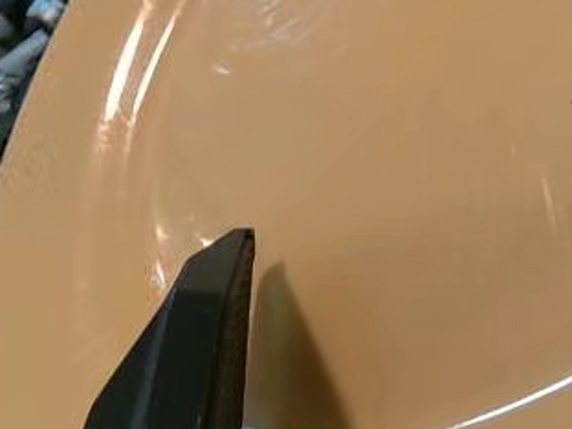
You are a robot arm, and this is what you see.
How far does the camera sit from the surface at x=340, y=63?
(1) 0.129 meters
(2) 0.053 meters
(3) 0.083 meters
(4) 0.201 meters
(1)

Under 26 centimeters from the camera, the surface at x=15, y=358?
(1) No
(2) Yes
(2)

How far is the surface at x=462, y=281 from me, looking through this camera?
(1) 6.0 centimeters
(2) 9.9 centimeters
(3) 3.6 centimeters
(2)

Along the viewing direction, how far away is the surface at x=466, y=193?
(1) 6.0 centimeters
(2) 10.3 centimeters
(2)

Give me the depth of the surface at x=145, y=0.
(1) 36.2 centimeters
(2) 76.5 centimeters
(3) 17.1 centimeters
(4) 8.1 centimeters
(3)

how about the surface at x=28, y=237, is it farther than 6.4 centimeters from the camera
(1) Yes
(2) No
(1)

